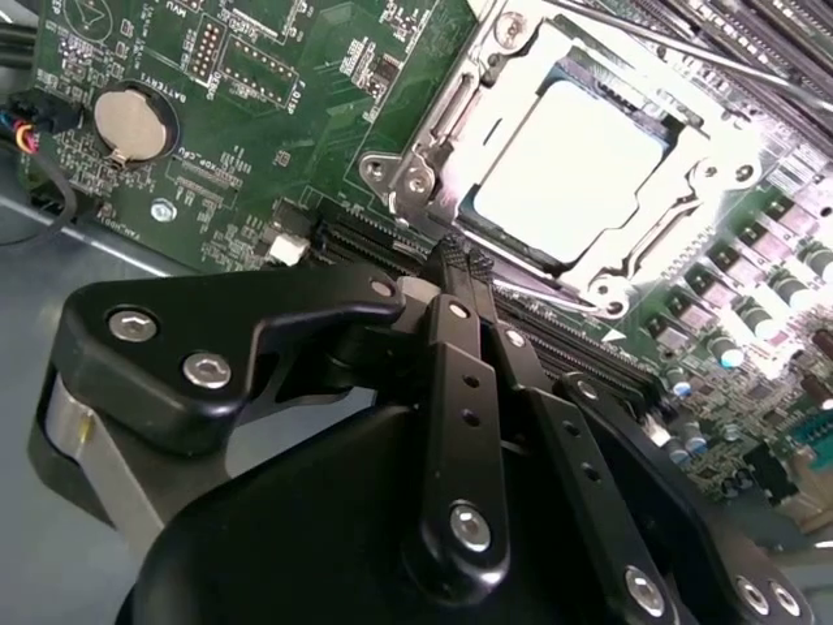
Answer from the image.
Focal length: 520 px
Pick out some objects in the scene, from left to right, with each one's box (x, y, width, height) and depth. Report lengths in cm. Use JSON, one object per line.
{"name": "silver screw", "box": [108, 310, 49, 32], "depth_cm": 7.2}
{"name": "silver screw", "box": [151, 198, 26, 25], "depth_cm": 16.3}
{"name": "silver screw", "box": [182, 353, 50, 36], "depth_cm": 7.2}
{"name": "silver screw", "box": [450, 504, 41, 48], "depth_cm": 6.3}
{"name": "silver screw", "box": [625, 566, 40, 51], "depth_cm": 6.4}
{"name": "cylindrical capacitor", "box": [664, 438, 27, 27], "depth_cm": 20.7}
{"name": "cylindrical capacitor", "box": [666, 368, 26, 29], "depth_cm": 18.7}
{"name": "cylindrical capacitor", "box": [681, 422, 26, 32], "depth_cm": 20.2}
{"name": "cylindrical capacitor", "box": [708, 336, 36, 34], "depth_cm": 17.8}
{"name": "silver screw", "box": [735, 577, 34, 39], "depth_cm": 7.6}
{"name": "cylindrical capacitor", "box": [741, 306, 39, 35], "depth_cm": 17.1}
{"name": "silver screw", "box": [771, 581, 31, 36], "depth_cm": 7.9}
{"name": "cylindrical capacitor", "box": [774, 277, 41, 34], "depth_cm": 16.4}
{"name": "cylindrical capacitor", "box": [800, 374, 33, 36], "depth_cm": 19.0}
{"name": "cylindrical capacitor", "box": [804, 247, 29, 36], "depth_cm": 16.1}
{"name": "cylindrical capacitor", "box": [812, 329, 21, 30], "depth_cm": 17.9}

